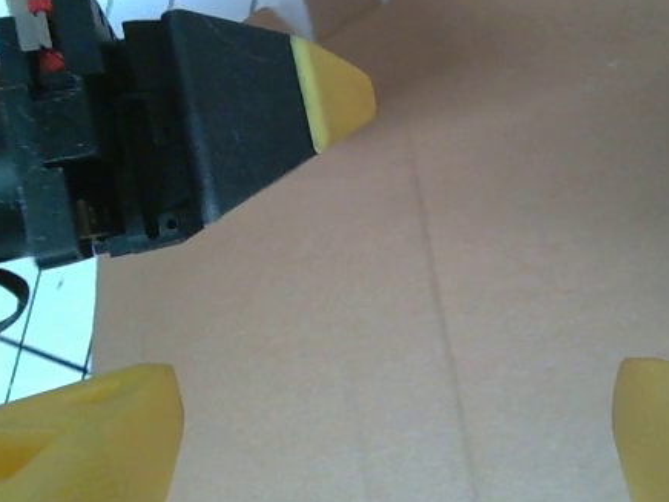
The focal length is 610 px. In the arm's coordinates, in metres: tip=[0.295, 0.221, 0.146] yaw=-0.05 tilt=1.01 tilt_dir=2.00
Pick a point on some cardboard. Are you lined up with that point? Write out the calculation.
Cardboard: at (614, 165)
Where the gripper would land if lowered vertically: (648, 401)
Offset right in the image ≈ 0.003 m
Offset up in the image ≈ 0.080 m
Image right, in the arm's axes = (cos(yaw), sin(yaw)) = (cos(-0.05), sin(-0.05)) = (0.999, -0.050)
Image up, in the arm's axes = (-sin(yaw), cos(yaw)) = (0.050, 0.999)
Move = offset right · image right + offset up · image up = 0.003 · (0.999, -0.050) + 0.080 · (0.050, 0.999) = (0.007, 0.080) m
Target = tip + move = (0.295, 0.221) + (0.007, 0.080) = (0.302, 0.301) m
Length of the move = √(0.007² + 0.080²) = 0.080 m
Lined up (within 0.02 m)? 0.080 ≥ 0.02, so no
